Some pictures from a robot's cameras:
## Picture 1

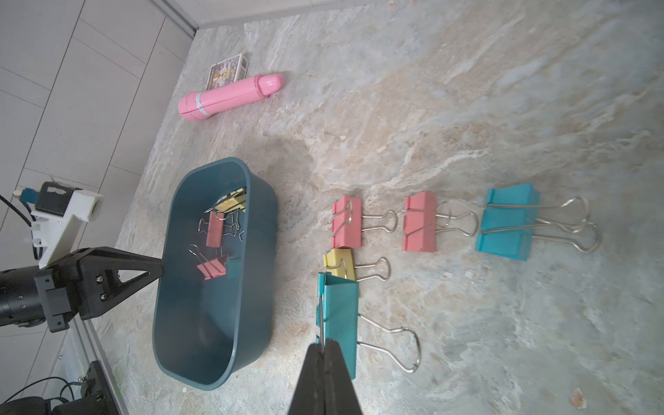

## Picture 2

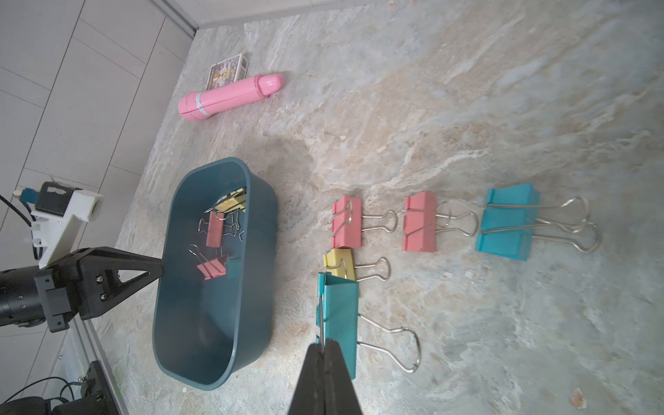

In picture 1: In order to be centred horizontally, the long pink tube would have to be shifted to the right.
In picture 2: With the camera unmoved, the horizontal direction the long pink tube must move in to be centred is right.
